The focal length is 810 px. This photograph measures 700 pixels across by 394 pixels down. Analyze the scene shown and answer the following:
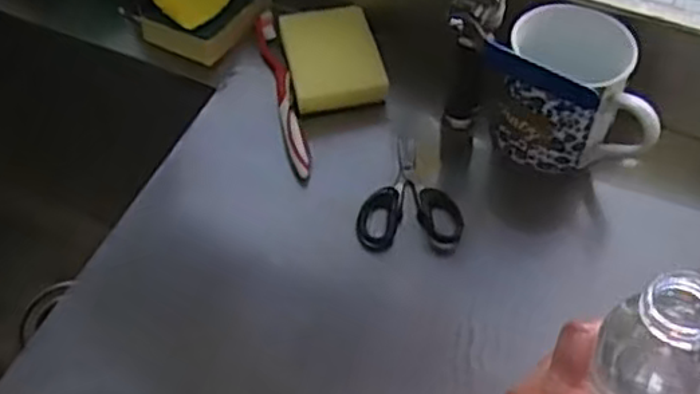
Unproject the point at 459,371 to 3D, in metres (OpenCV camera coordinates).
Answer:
(0.073, 0.117, 0.549)

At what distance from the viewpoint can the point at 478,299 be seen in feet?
1.922

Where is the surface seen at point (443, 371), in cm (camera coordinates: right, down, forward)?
(6.3, 11.8, 55.0)

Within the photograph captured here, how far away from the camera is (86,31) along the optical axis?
0.792 metres

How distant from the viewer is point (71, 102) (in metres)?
1.168

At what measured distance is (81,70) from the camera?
116.3 cm

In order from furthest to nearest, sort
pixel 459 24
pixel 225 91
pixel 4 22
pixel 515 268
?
pixel 4 22 → pixel 225 91 → pixel 515 268 → pixel 459 24

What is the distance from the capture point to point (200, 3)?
27.96 inches

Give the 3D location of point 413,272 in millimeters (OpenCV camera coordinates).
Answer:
(47, 56, 602)

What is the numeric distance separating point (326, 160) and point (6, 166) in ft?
2.256

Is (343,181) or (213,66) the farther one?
(213,66)

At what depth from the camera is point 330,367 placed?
55.4 centimetres

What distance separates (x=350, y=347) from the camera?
1.836 feet

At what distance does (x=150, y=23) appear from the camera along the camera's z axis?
2.369ft

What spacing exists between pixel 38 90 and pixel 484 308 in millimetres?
820

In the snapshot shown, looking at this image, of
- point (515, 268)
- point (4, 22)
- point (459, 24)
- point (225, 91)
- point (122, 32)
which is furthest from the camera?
point (4, 22)

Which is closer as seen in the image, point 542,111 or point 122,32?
point 542,111

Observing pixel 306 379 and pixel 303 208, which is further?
pixel 303 208

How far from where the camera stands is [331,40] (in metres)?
0.679

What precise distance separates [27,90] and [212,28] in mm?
561

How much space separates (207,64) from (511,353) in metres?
0.359

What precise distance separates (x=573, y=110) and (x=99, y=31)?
18.52 inches

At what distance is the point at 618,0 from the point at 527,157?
0.136 metres
